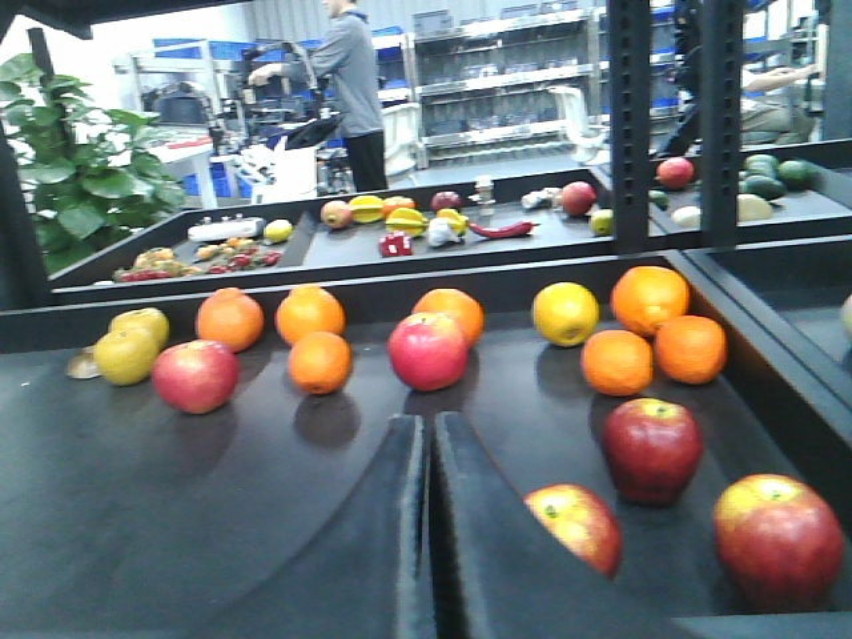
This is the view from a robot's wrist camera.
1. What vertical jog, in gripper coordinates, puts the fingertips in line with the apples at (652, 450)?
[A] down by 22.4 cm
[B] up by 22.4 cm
[A] down by 22.4 cm
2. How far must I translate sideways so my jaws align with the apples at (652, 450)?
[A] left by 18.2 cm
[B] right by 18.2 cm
[B] right by 18.2 cm
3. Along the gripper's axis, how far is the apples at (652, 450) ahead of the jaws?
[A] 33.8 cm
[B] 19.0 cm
[A] 33.8 cm
